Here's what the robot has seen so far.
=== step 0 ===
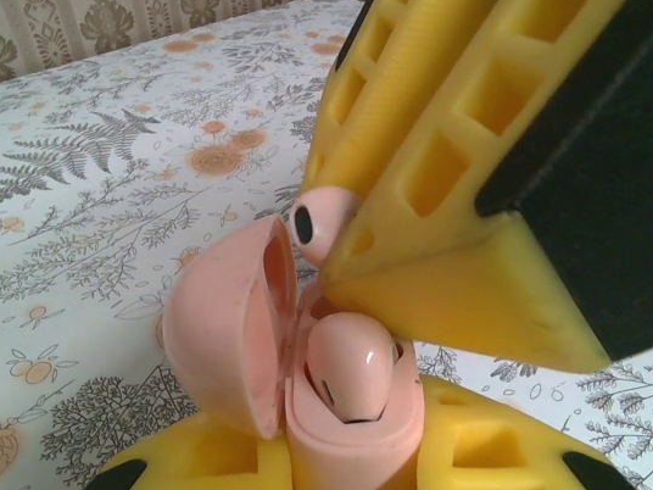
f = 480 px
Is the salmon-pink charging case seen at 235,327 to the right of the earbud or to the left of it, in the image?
Left
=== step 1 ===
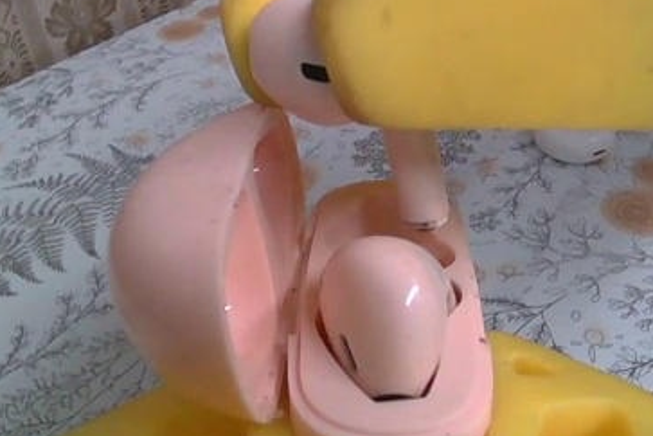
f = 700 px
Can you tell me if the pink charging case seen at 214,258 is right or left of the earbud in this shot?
Left
